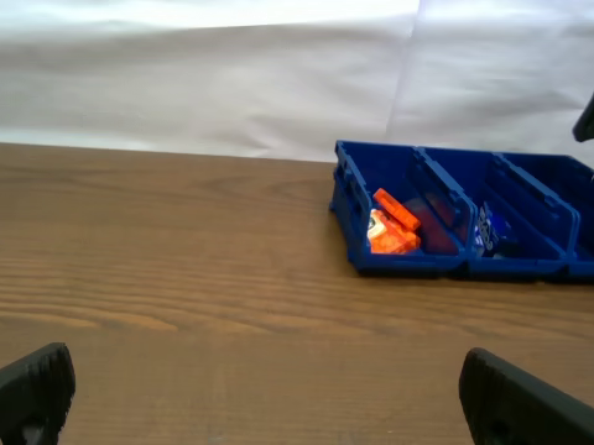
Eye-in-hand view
> Is the surface at [563, 292] nearer the camera than the surface at [314, 192] is?
Options: No | Yes
Yes
> How far is the surface at [311, 291] from me, looking through this camera?
Options: 812 mm | 172 mm | 374 mm | 79 mm
374 mm
> Determine whether the surface at [370, 241] or the surface at [177, 308] is closer to the camera.
Options: the surface at [177, 308] | the surface at [370, 241]
the surface at [177, 308]
> How far from the camera would you say the surface at [498, 407] is?
Options: 262 mm | 80 mm | 145 mm
80 mm
> How far from the camera would you say the surface at [114, 63] is?
Options: 1124 mm | 518 mm | 2438 mm | 239 mm
518 mm
> How far apart, point to point, are the surface at [498, 407] and the surface at [114, 63]?
Options: 121 mm | 344 mm | 204 mm | 579 mm
579 mm
